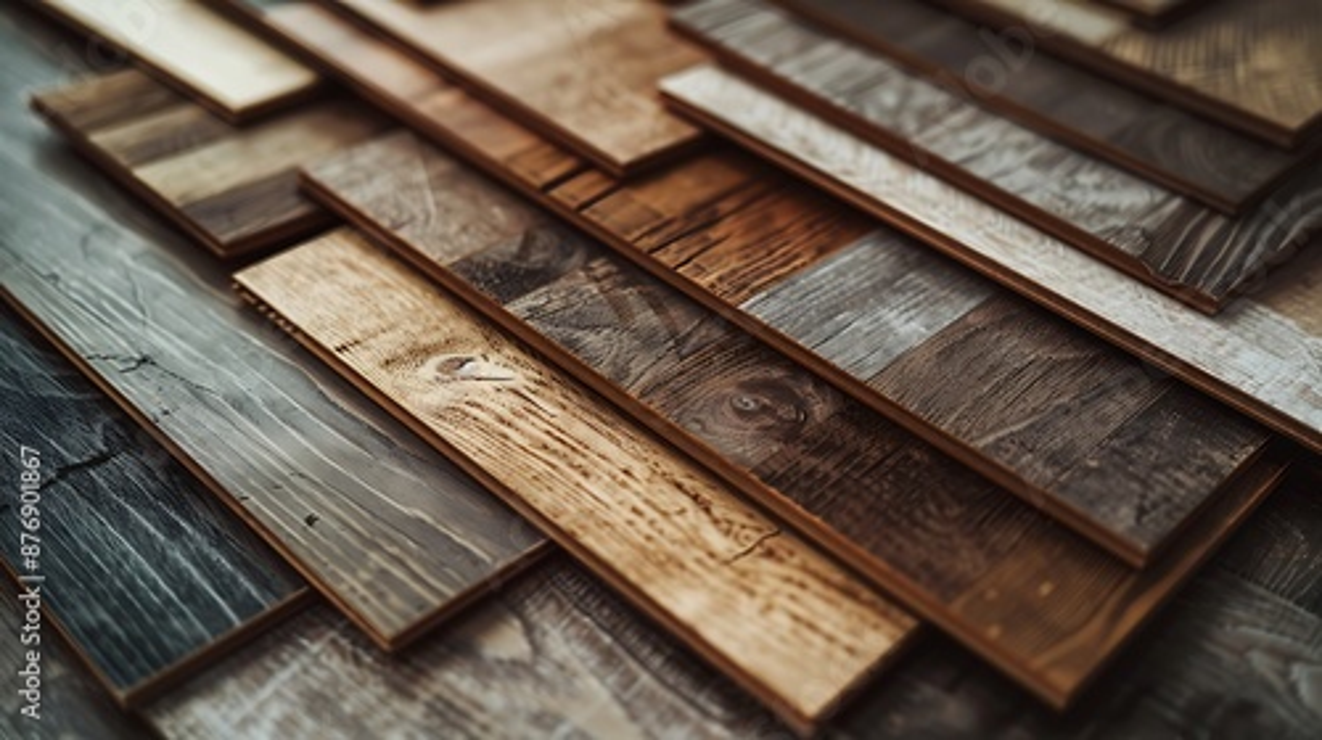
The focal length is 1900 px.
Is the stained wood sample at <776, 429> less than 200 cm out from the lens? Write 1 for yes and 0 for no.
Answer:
1
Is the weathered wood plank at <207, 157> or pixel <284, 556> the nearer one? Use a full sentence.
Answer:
Comparing the weathered wood plank at <207, 157> and pixel <284, 556>, the smaller distance from the camera belongs to pixel <284, 556>.
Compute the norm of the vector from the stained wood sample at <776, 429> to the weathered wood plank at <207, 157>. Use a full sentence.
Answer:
The actual distance between the stained wood sample at <776, 429> and the weathered wood plank at <207, 157> is close to 36.9 cm.
